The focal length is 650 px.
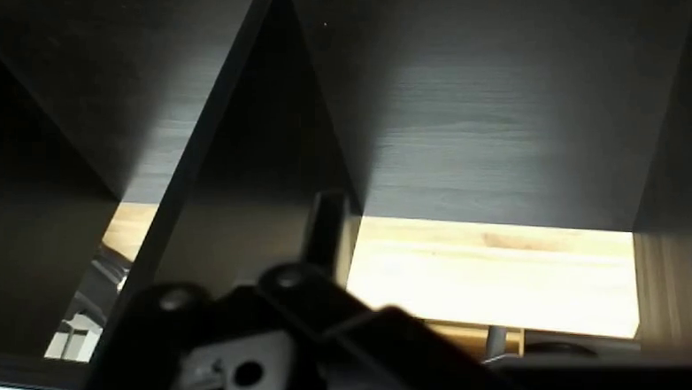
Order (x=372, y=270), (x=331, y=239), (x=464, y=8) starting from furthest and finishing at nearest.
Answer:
(x=372, y=270) > (x=464, y=8) > (x=331, y=239)

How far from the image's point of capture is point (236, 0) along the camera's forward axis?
0.58m

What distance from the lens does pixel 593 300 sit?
931 mm

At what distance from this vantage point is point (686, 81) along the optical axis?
0.51m

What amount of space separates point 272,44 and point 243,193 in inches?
4.96

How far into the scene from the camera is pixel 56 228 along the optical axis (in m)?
0.81

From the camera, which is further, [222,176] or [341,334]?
[222,176]

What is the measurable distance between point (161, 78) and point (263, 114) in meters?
0.22

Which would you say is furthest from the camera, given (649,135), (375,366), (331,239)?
(649,135)

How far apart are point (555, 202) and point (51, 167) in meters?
0.59

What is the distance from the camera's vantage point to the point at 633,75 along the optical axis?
0.55 m

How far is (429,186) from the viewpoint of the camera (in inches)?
29.91

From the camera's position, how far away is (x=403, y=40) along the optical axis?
0.57 meters

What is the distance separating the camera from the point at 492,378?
0.09 m

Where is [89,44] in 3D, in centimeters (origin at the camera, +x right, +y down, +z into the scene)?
(-25.5, -15.1, 66.6)

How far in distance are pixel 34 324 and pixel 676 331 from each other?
2.216ft

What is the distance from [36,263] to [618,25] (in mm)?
668

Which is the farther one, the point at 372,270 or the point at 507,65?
the point at 372,270

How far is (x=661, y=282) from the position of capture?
1.949 ft

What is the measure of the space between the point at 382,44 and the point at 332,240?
1.564 ft

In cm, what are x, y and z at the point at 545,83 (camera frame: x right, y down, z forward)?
(18.5, -10.3, 58.3)

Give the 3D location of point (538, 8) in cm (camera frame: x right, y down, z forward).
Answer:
(15.9, -15.4, 51.5)
